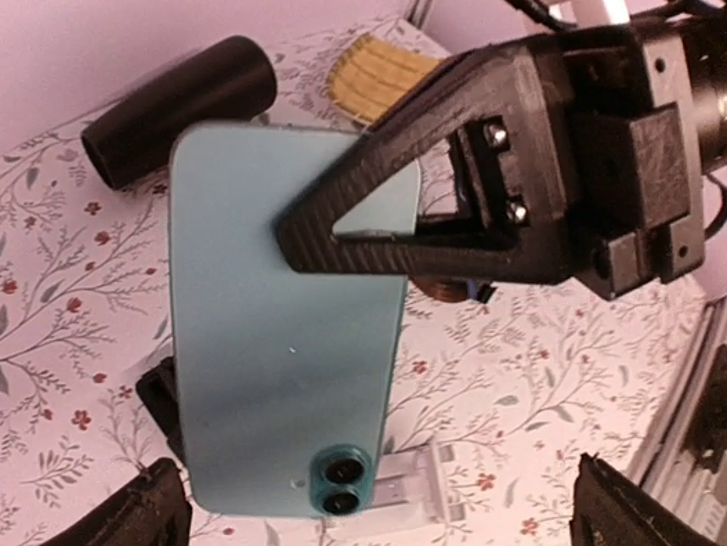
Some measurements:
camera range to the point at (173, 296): 12.9 cm
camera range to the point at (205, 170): 11.8 cm
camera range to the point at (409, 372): 42.3 cm
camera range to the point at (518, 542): 36.0 cm
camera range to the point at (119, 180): 41.0 cm
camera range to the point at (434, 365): 43.3 cm
